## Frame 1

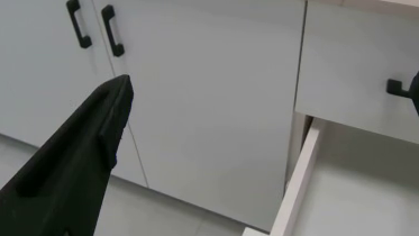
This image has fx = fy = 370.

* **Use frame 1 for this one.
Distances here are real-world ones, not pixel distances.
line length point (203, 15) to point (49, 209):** 53.7 cm
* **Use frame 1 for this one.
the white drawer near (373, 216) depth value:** 67.2 cm
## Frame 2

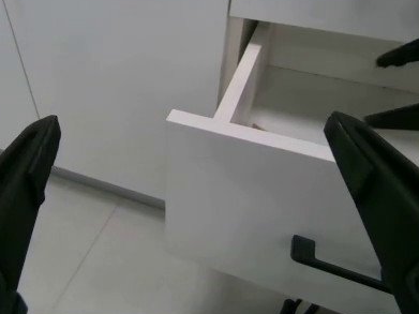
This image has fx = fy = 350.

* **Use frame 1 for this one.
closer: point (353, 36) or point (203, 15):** Point (353, 36)
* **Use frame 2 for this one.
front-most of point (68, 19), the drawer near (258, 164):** The drawer near (258, 164)
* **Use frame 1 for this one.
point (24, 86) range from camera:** 96.2 cm
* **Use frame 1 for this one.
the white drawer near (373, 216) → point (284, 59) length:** 35.4 cm
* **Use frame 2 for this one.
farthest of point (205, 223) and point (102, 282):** Point (102, 282)
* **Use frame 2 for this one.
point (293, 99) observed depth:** 63.9 cm
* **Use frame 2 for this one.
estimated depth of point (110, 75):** 58.0 cm
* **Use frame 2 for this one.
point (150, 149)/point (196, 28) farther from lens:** Point (150, 149)
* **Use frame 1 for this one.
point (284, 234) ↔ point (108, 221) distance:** 67.2 cm
